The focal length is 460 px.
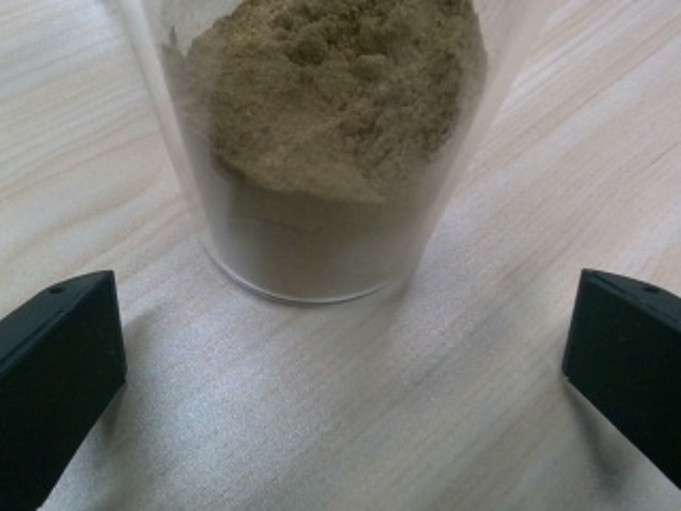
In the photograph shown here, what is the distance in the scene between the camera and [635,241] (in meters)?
0.15

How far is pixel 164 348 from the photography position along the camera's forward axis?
11.7 centimetres

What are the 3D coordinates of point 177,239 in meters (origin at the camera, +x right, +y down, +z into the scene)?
(-0.049, -0.005, 0.134)

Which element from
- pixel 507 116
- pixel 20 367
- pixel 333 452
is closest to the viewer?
pixel 20 367

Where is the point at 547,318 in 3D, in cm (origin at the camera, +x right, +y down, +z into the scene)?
(5.7, 1.8, 13.4)

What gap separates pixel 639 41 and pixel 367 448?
0.20 metres

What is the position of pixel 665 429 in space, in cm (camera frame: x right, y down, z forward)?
(5.1, 2.7, 7.7)

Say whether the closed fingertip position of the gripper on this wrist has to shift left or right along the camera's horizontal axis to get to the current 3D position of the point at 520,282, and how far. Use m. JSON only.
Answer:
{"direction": "right", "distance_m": 0.053}

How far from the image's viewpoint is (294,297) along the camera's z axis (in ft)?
0.41

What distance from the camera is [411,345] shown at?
126 mm

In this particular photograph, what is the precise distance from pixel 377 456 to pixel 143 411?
58 mm

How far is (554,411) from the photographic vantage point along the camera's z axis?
0.12 metres

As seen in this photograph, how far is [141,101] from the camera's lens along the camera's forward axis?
0.530 ft

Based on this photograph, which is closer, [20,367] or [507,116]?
[20,367]

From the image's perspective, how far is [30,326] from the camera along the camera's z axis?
64mm

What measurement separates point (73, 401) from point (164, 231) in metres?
0.07

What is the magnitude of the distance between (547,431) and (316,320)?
0.06 meters

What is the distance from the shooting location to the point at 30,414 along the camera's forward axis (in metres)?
0.06

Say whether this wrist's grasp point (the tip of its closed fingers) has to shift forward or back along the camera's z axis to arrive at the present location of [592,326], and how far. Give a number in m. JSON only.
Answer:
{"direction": "back", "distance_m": 0.024}

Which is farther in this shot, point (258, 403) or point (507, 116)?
point (507, 116)

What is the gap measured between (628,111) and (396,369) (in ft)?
0.45

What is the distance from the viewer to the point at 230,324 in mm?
122

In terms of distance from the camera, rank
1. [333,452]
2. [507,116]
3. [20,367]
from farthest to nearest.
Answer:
[507,116] → [333,452] → [20,367]

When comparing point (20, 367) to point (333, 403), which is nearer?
point (20, 367)

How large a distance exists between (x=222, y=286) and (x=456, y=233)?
0.07 metres

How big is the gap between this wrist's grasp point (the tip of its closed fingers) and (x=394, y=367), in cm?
2.8

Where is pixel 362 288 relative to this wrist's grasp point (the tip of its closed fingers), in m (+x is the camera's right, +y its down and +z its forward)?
(0.007, 0.001, 0.010)
